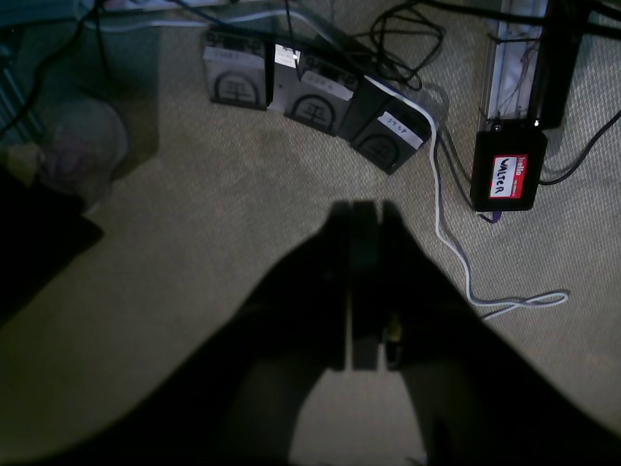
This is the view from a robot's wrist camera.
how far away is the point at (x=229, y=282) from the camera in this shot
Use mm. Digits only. 972
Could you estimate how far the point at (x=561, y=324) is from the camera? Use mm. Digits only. 896
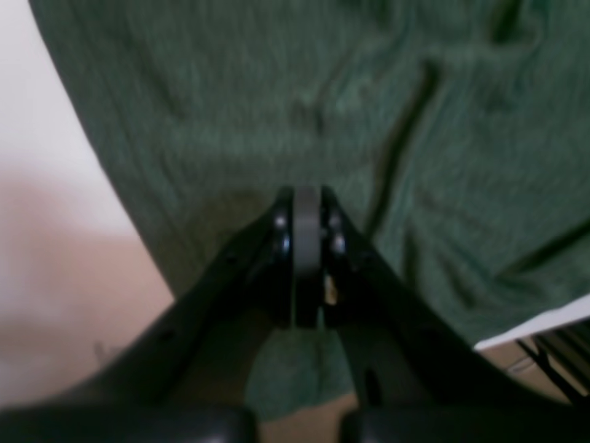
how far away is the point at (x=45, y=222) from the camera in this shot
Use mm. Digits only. 152
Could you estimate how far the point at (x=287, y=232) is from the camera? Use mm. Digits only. 99
